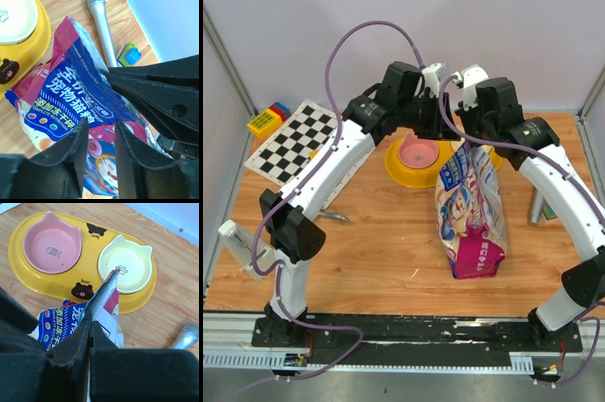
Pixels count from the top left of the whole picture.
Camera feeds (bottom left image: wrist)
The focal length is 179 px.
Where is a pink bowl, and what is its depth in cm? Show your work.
Pixel: (52, 244)
Edges: (27, 231), (78, 259)
Apparent size = √((78 − 27)² + (259 − 231)²) = 58 px
Actual size ≈ 12.8 cm
Depth = focal length × actual size ÷ apparent size = 179 × 12.8 ÷ 58 = 39.5 cm
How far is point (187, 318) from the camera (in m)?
0.49
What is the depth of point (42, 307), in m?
0.42
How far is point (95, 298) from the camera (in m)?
0.14
